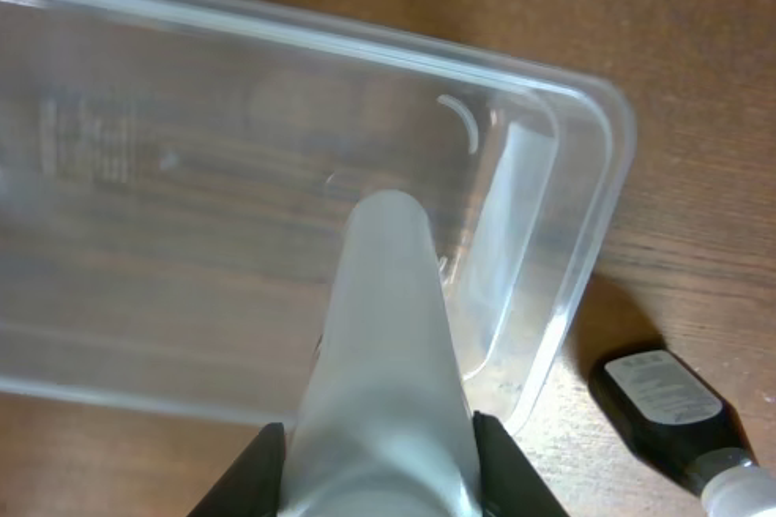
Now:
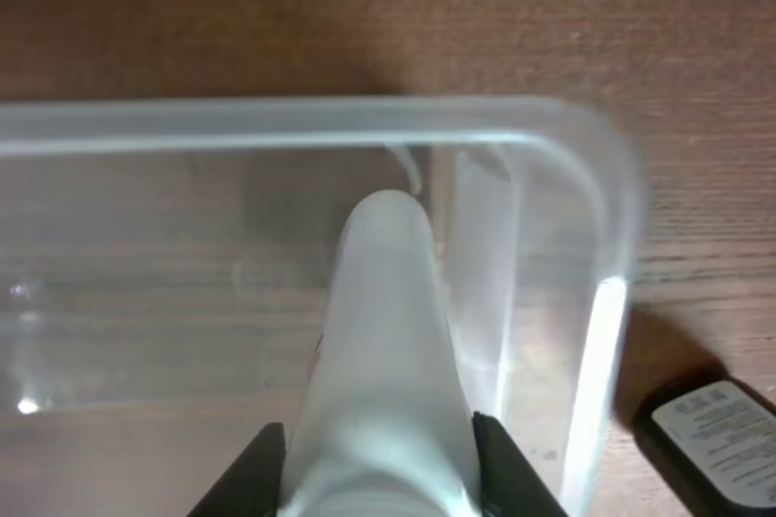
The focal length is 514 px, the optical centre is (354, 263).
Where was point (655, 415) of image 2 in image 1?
[607, 366]
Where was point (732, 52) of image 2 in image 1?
[713, 102]
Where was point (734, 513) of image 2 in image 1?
[648, 428]
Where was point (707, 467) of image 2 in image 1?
[637, 399]
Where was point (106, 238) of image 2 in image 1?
[238, 138]
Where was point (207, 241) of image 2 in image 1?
[310, 157]
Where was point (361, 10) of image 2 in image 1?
[464, 14]
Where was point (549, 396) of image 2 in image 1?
[531, 338]
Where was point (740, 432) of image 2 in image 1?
[666, 381]
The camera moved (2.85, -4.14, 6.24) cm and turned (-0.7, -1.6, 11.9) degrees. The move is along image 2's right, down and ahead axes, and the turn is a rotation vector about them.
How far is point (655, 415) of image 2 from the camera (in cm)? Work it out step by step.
Same point in image 1: (607, 366)
Lens distortion: small
Corrected for the turn = (607, 366) rotated by (0.7, 1.6, -11.9) degrees = (640, 304)
Disparity in y = 304 - 415 = -111 px
Pixels from centre = 304 - 263 = 41 px
Depth = (focal length · move down - pixels from centre · move ahead) / disparity = (514 · (-4.14) - 41 · 6.24) / (-111) = (-2127.96 - 255.84) / (-111) = -2383.8 / (-111) = 21.5 cm
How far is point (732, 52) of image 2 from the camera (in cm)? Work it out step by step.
Same point in image 1: (713, 102)
Lens distortion: small
Corrected for the turn = (713, 102) rotated by (0.7, 1.6, -11.9) degrees = (694, 18)
Disparity in x = 694 - 732 = -38 px
Pixels from centre = 694 - 354 = 340 px
Depth = (focal length · move right - pixels from centre · move ahead) / disparity = (514 · 2.85 - 340 · 6.24) / (-38) = (1464.9 - 2121.6) / (-38) = -656.7 / (-38) = 17.3 cm
